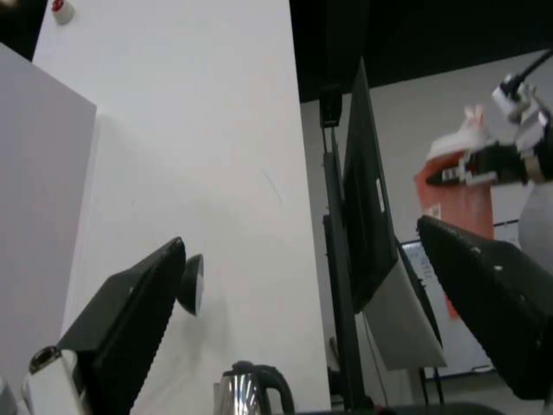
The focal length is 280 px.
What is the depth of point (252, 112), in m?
1.030
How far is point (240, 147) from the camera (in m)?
1.006
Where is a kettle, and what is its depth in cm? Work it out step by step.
Pixel: (241, 391)
Edges: (215, 388), (289, 388)
Apparent size = 289 − 215 = 74 px
Physical size ≈ 19.1 cm
Depth = focal length × physical size ÷ apparent size = 280 × 19.1 ÷ 74 = 72.3 cm
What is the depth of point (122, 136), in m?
1.083
